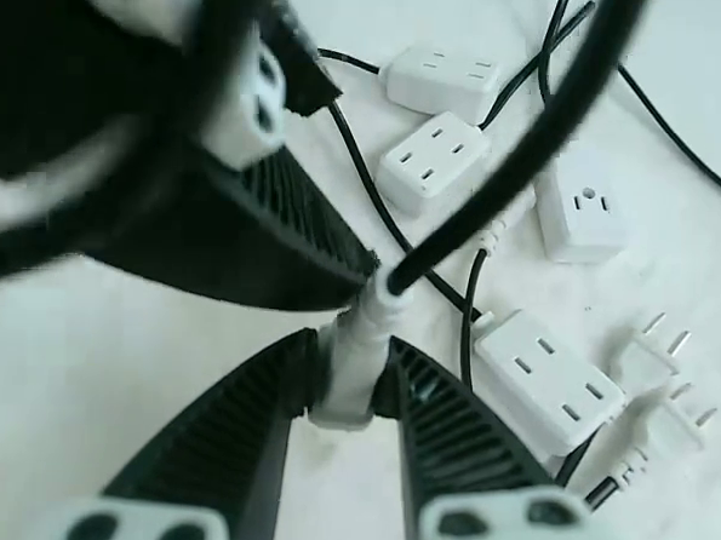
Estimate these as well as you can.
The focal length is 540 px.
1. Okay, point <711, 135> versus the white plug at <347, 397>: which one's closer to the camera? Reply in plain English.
I'd say the white plug at <347, 397>.
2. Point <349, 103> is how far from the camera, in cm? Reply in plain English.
Maybe 26.0 centimeters.
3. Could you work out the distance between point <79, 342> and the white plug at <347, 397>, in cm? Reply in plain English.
About 13.3 centimeters.
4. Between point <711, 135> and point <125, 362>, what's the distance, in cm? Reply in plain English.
About 29.4 centimeters, straight-line.
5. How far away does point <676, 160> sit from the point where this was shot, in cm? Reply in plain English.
I'd estimate 26.7 centimeters.
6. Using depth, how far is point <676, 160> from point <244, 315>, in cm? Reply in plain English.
Roughly 22.0 centimeters in a straight line.
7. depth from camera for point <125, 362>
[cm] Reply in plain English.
Looks like 20.0 centimeters.
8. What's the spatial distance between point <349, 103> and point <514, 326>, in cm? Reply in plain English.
approx 13.2 centimeters
